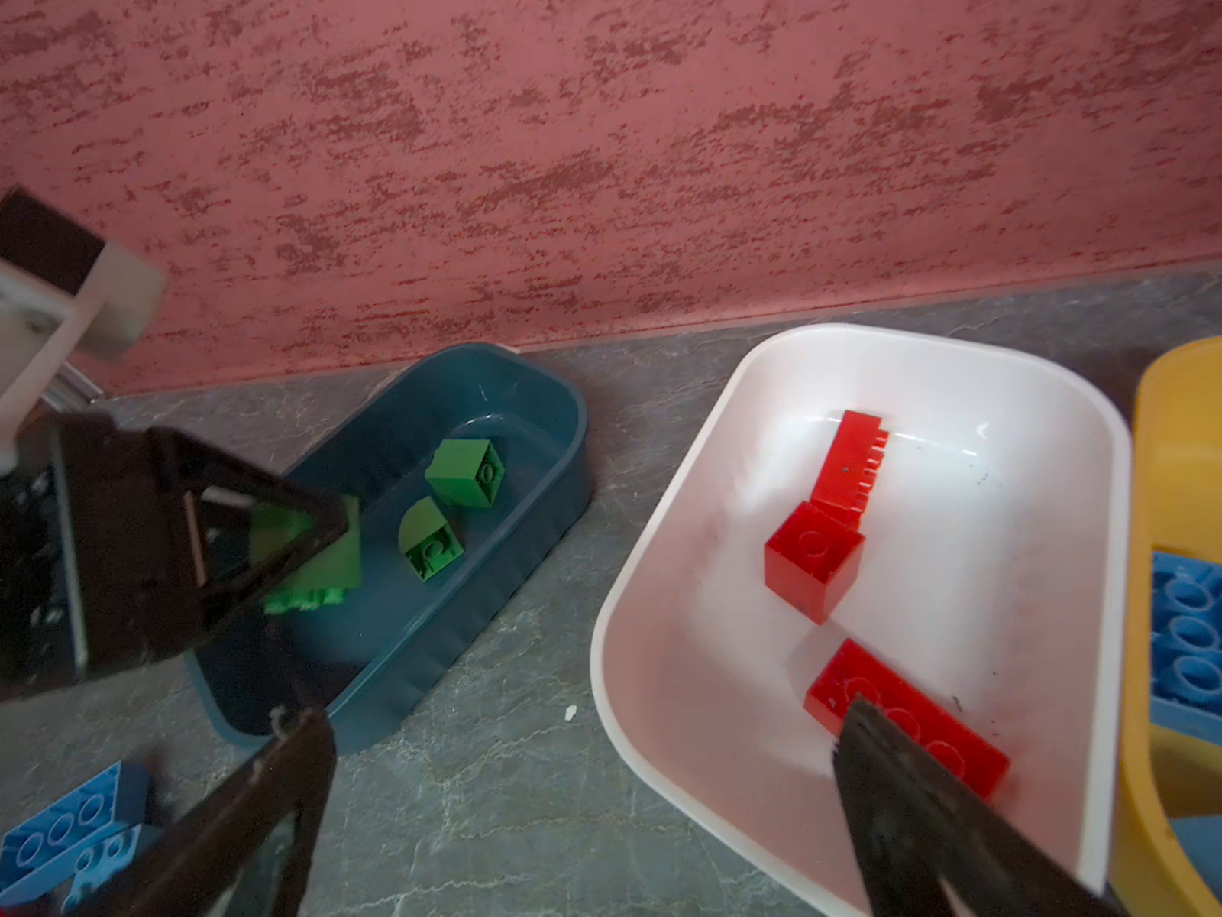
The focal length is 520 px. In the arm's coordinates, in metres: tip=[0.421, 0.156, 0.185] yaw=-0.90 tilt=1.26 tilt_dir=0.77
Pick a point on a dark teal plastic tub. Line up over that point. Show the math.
Dark teal plastic tub: at (375, 673)
Spot straight below the gripper: (687, 874)
Gap right in the picture: about -0.122 m
Gap up in the picture: about 0.065 m
Picture right, in the arm's axes = (cos(yaw), sin(yaw)) = (cos(-0.90), sin(-0.90)) = (0.622, -0.783)
Picture up, in the arm's axes = (-sin(yaw), cos(yaw)) = (0.783, 0.622)
Move = gap right * picture right + gap up * picture up = -0.122 * (0.622, -0.783) + 0.065 * (0.783, 0.622) = (-0.025, 0.136) m
Goal = tip + move = (0.421, 0.156) + (-0.025, 0.136) = (0.396, 0.292) m
Distance to move = sqrt((-0.025)^2 + 0.136^2) = 0.138 m
Lined up before the move (within 0.02 m)? 0.138 >= 0.02, so no
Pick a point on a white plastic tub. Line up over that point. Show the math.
White plastic tub: at (986, 600)
Spot straight below the gripper: (687, 874)
Gap right in the picture: about 0.156 m
Gap up in the picture: about 0.090 m
Picture right, in the arm's axes = (cos(yaw), sin(yaw)) = (cos(-0.90), sin(-0.90)) = (0.622, -0.783)
Picture up, in the arm's axes = (-sin(yaw), cos(yaw)) = (0.783, 0.622)
Move = gap right * picture right + gap up * picture up = 0.156 * (0.622, -0.783) + 0.090 * (0.783, 0.622) = (0.168, -0.066) m
Goal = tip + move = (0.421, 0.156) + (0.168, -0.066) = (0.589, 0.090) m
Distance to move = sqrt(0.168^2 + (-0.066)^2) = 0.180 m
Lined up before the move (within 0.02 m)? 0.180 >= 0.02, so no
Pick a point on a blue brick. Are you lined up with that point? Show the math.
Blue brick: at (100, 810)
Spot straight below the gripper: (687, 874)
Gap right in the picture: about -0.300 m
Gap up in the picture: about 0.034 m
Picture right, in the arm's axes = (cos(yaw), sin(yaw)) = (cos(-0.90), sin(-0.90)) = (0.622, -0.783)
Picture up, in the arm's axes = (-sin(yaw), cos(yaw)) = (0.783, 0.622)
Move = gap right * picture right + gap up * picture up = -0.300 * (0.622, -0.783) + 0.034 * (0.783, 0.622) = (-0.160, 0.256) m
Goal = tip + move = (0.421, 0.156) + (-0.160, 0.256) = (0.261, 0.412) m
Distance to move = sqrt((-0.160)^2 + 0.256^2) = 0.302 m
Lined up (within 0.02 m)? 0.302 >= 0.02, so no
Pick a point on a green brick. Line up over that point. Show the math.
Green brick: at (467, 469)
Spot straight below the gripper: (687, 874)
Gap right in the picture: about -0.108 m
Gap up in the picture: about 0.200 m
Picture right, in the arm's axes = (cos(yaw), sin(yaw)) = (cos(-0.90), sin(-0.90)) = (0.622, -0.783)
Picture up, in the arm's axes = (-sin(yaw), cos(yaw)) = (0.783, 0.622)
Move = gap right * picture right + gap up * picture up = -0.108 * (0.622, -0.783) + 0.200 * (0.783, 0.622) = (0.089, 0.209) m
Goal = tip + move = (0.421, 0.156) + (0.089, 0.209) = (0.510, 0.365) m
Distance to move = sqrt(0.089^2 + 0.209^2) = 0.227 m
Lined up before the move (within 0.02 m)? 0.227 >= 0.02, so no
